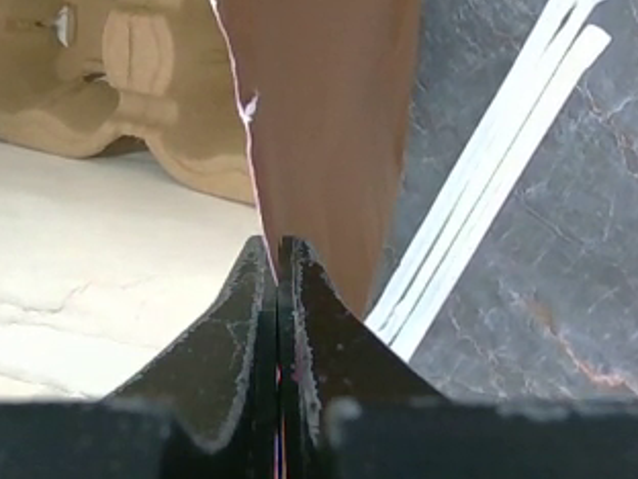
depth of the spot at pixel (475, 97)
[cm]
Approx. 43.8 centimeters

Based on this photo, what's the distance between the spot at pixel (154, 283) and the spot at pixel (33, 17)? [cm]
Approx. 15.8 centimeters

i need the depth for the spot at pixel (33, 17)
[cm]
Approx. 35.0 centimeters

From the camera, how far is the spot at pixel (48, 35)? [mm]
Approx. 357 millimeters

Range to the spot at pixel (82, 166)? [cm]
Approx. 34.9 centimeters

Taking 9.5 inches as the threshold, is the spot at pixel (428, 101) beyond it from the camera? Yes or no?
Yes

